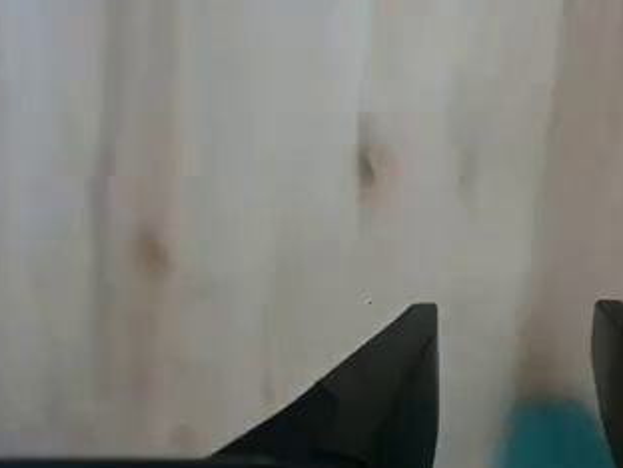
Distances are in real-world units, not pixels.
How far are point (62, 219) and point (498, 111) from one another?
22.6 centimetres

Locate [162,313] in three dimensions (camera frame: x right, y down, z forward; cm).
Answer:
(-7.4, 4.1, 35.7)

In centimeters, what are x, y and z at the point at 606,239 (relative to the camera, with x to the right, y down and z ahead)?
(14.6, 0.3, 30.2)

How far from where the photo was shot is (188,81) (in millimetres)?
329

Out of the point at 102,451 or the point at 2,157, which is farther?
the point at 102,451

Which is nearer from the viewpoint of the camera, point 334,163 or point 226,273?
point 334,163

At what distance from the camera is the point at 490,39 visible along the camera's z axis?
29.6 cm

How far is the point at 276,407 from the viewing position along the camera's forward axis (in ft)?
1.164

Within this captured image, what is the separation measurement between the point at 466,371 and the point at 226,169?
15.9 centimetres

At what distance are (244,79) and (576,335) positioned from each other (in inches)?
8.24

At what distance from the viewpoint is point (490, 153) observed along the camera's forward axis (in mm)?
306

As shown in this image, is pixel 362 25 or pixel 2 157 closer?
pixel 362 25

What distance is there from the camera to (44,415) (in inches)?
15.06

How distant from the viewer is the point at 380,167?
12.53 inches

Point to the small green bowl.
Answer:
(546, 455)

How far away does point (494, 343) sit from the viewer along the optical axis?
12.75 inches

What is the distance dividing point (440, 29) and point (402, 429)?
26.1 centimetres

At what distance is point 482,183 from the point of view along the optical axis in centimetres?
30.9
